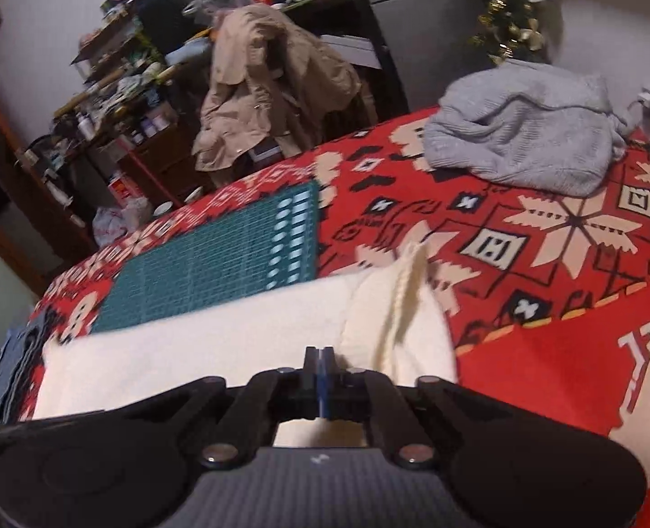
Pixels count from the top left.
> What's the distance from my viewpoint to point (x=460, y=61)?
~1203 mm.
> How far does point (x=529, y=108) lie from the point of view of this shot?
~211 mm.
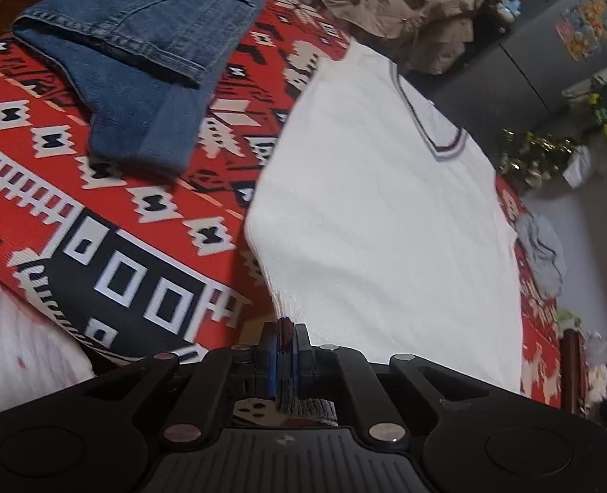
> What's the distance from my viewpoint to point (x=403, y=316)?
~294 mm.
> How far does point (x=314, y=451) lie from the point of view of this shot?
~56 mm.
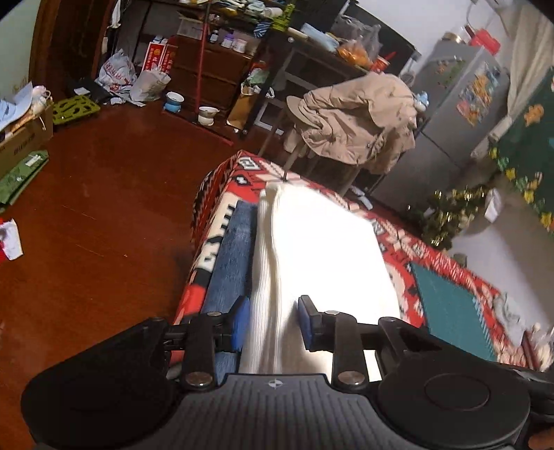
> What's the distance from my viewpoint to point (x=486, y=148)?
~1174 mm.
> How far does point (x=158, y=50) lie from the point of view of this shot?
~1311 mm.
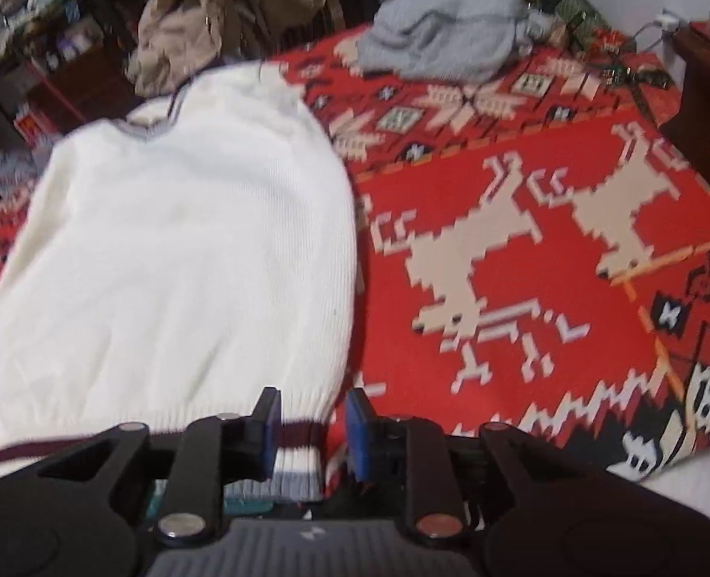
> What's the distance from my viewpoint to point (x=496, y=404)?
~203 mm.
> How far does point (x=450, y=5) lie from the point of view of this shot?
~374 mm.
